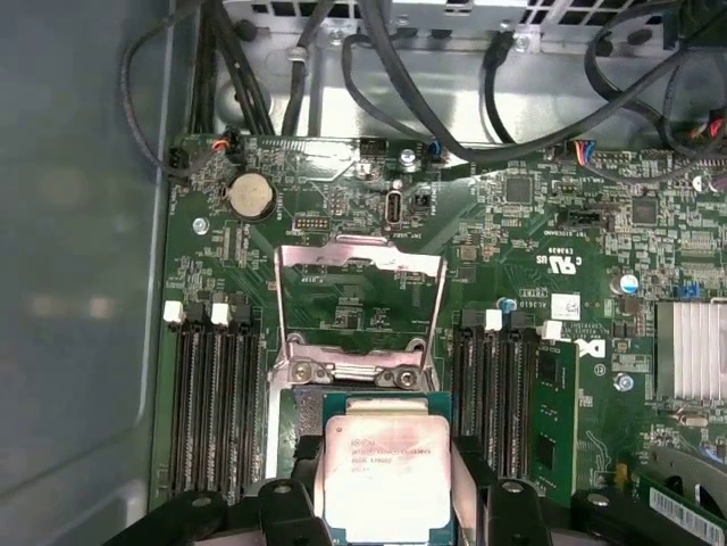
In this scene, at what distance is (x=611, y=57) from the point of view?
225mm

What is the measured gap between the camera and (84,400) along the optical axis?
0.157m

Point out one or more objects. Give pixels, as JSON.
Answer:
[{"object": "cpu cover", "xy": [358, 254]}]

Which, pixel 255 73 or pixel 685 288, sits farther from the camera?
pixel 255 73

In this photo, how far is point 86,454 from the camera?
16.0 cm

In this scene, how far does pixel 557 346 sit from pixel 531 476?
0.059 meters

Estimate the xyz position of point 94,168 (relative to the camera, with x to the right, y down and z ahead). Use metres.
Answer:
(-0.094, -0.038, 0.157)

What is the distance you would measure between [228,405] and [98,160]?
113 mm

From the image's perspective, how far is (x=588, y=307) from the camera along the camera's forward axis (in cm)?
20.3

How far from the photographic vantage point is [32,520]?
0.444ft

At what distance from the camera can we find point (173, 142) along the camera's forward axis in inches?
8.28

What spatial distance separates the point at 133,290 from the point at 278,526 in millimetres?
132

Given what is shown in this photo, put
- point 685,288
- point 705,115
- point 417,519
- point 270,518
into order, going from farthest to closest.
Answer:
1. point 705,115
2. point 685,288
3. point 417,519
4. point 270,518

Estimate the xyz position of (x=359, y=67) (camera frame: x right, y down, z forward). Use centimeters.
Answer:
(-0.1, -10.6, 22.7)

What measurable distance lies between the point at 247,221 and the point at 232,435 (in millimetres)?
97

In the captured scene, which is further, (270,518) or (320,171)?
(320,171)

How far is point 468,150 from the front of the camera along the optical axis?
19.3 centimetres

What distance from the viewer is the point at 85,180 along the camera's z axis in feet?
0.500
